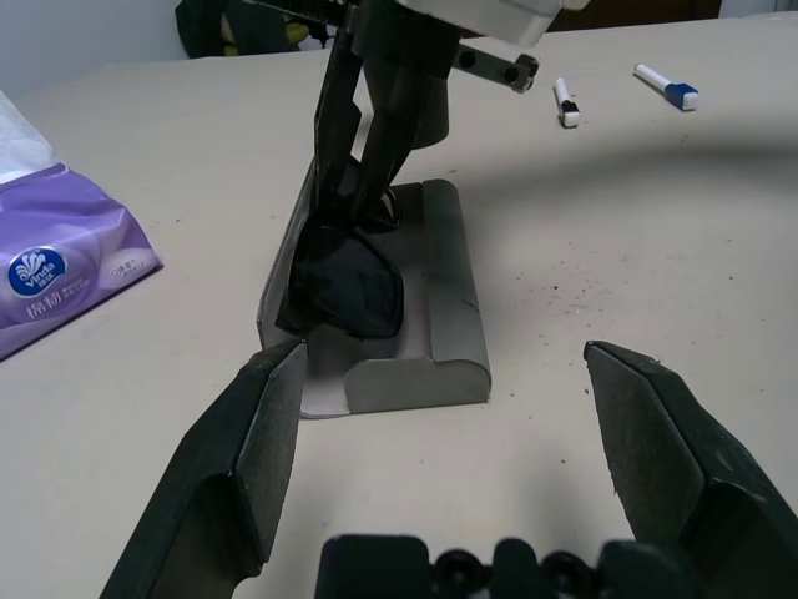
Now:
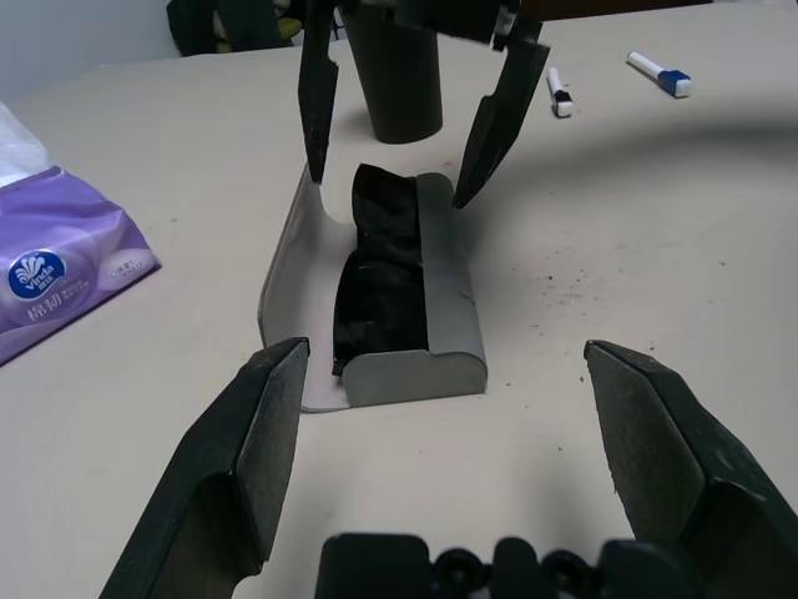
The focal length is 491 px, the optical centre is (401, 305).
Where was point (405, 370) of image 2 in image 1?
[408, 377]
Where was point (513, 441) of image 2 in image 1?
[515, 452]
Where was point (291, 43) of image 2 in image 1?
[298, 48]
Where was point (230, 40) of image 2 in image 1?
[237, 44]
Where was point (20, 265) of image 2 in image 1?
[21, 261]
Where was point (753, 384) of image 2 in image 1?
[761, 401]
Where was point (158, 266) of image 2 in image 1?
[160, 266]
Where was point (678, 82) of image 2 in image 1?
[686, 96]
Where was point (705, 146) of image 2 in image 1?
[712, 159]
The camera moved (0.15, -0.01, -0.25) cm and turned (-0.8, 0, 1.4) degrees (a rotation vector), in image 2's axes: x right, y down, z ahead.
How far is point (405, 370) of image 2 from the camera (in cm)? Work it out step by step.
Match in image 1: (408, 377)
Lens distortion: small
Corrected for the turn = (408, 377) rotated by (0.8, 0, -1.4) degrees = (410, 370)
Disparity in x = 410 - 405 = 5 px, too small to triangulate
Depth ≈ 18.8 cm
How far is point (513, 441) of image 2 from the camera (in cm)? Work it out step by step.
Match in image 1: (515, 452)
Lens distortion: small
Corrected for the turn = (515, 452) rotated by (0.8, 0, -1.4) degrees = (518, 442)
Disparity in x = 518 - 513 = 5 px, too small to triangulate
Depth ≈ 17.6 cm
